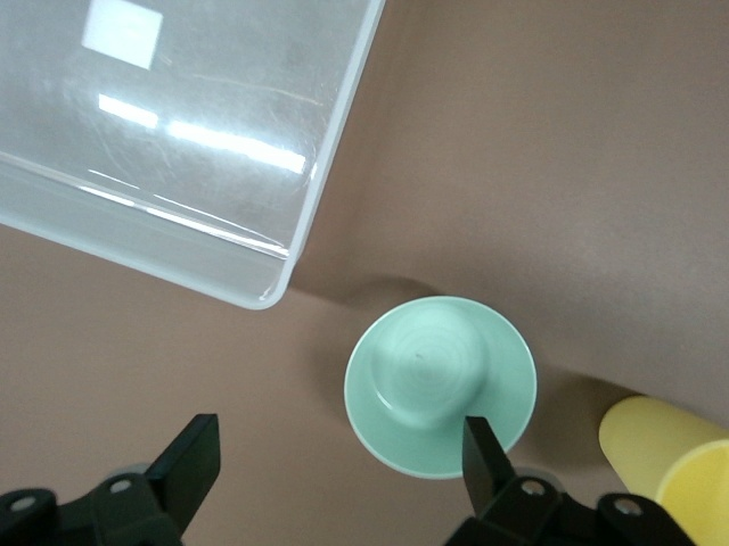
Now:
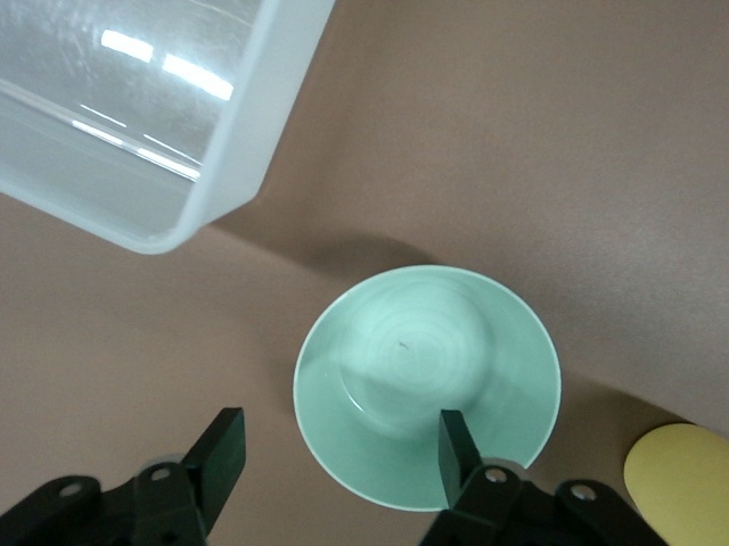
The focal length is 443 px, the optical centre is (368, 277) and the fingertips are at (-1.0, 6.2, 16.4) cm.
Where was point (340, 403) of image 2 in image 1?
[375, 404]
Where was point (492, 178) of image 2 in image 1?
[473, 226]
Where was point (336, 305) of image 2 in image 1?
[369, 331]
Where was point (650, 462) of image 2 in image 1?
[619, 427]
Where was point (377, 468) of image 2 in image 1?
[403, 447]
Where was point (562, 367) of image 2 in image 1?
[538, 366]
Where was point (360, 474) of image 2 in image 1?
[392, 452]
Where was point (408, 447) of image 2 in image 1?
[426, 432]
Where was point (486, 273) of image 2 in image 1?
[477, 298]
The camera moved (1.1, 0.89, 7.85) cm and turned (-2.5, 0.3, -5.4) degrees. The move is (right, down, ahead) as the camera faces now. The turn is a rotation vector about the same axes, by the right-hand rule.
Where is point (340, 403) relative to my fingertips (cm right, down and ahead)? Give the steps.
Same point in image 1: (375, 404)
Lens distortion: small
Corrected for the turn = (375, 404) rotated by (2.5, -0.3, 5.4) degrees = (362, 383)
Disparity in x = 362 - 340 = 22 px
Pixels from centre = 362 - 368 = -6 px
Depth = (focal length · move right - pixels from centre · move ahead) / disparity = (443 · 1.1 - (-6) · 7.85) / 22 = (487.3 - (-47.1)) / 22 = 534.4 / 22 = 24.3 cm
Right of the camera = (x - centre x) · depth / focal length = (340 - 368) · 24.3 / 443 = -1.5 cm
Down from the camera = (y - centre y) · depth / focal length = (403 - 277) · 24.3 / 443 = 6.9 cm
Offset = (right, down, depth) - fingertips = (-1.5, 6.9, 24.3) - (-1.0, 6.2, 16.4) = (-0.5, 0.7, 7.9) cm
Would closing now pinch that exact spot? no
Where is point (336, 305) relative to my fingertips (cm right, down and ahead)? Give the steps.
Same point in image 1: (369, 331)
Lens distortion: small
Corrected for the turn = (369, 331) rotated by (2.5, -0.3, 5.4) degrees = (363, 311)
Disparity in x = 363 - 336 = 27 px
Pixels from centre = 363 - 368 = -5 px
Depth = (focal length · move right - pixels from centre · move ahead) / disparity = (443 · 1.1 - (-5) · 7.85) / 27 = (487.3 - (-39.25)) / 27 = 526.55 / 27 = 19.5 cm
Right of the camera = (x - centre x) · depth / focal length = (336 - 368) · 19.5 / 443 = -1.4 cm
Down from the camera = (y - centre y) · depth / focal length = (305 - 277) · 19.5 / 443 = 1.2 cm
Offset = (right, down, depth) - fingertips = (-1.4, 1.2, 19.5) - (-1.0, 6.2, 16.4) = (-0.4, -5.0, 3.1) cm
Would closing now pinch that exact spot? no
